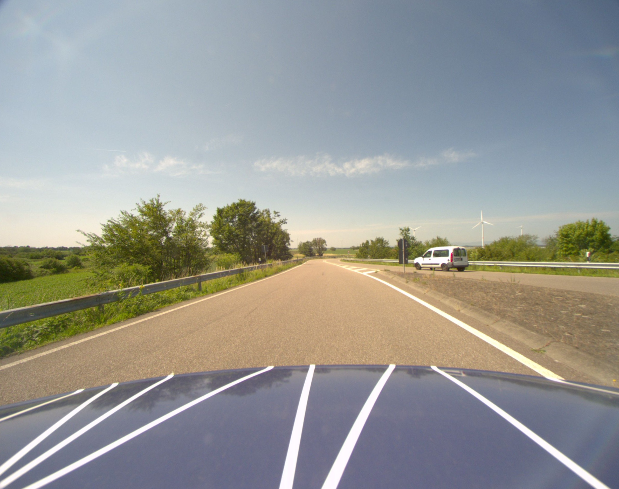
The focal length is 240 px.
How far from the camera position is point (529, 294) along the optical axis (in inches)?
243

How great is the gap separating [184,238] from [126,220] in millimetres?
3377

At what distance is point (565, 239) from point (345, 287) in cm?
7273

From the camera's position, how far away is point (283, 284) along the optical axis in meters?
11.9

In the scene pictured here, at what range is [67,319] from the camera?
17.3 feet

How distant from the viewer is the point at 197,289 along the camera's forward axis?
9.88 metres

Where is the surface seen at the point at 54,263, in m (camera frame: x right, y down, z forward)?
(-67.59, 5.19, 63.40)

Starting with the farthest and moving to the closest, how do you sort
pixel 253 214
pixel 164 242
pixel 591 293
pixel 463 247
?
pixel 253 214
pixel 463 247
pixel 164 242
pixel 591 293

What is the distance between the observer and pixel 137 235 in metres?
12.4

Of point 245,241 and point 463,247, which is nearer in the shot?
point 463,247

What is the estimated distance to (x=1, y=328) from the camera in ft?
14.3

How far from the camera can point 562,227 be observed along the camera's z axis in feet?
185

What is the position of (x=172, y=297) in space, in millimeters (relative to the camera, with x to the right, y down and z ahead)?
(-5241, 2028, 9077)

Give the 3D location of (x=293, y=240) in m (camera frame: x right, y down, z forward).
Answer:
(-3.61, -0.95, 51.36)

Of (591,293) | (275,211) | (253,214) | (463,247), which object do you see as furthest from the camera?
(275,211)

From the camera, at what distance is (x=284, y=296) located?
8.62m

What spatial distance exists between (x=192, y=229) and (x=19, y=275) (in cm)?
6333

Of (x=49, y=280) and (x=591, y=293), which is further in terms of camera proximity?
(x=49, y=280)

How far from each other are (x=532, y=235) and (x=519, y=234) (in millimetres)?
3541

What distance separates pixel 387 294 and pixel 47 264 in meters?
89.8

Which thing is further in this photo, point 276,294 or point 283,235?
point 283,235

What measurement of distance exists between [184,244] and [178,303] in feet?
27.3

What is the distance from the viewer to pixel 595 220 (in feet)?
168
